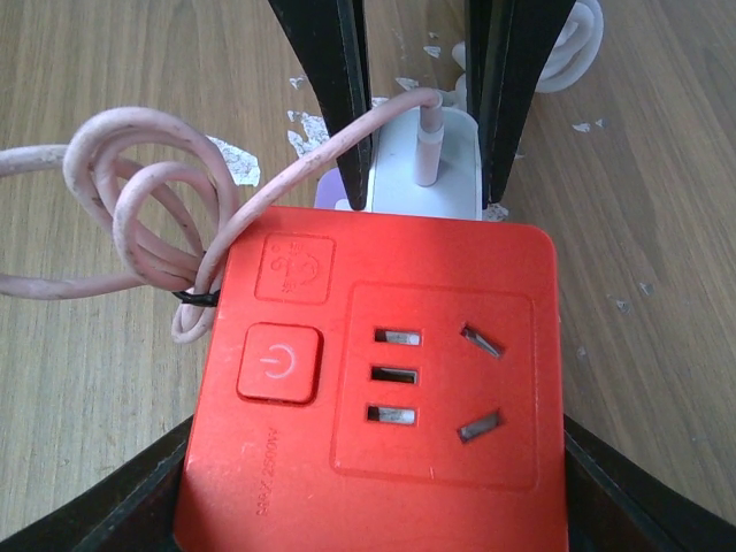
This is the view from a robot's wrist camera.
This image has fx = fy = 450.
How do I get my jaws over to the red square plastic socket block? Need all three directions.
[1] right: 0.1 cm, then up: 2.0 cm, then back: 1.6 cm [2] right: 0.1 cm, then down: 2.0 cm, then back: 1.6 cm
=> [1]
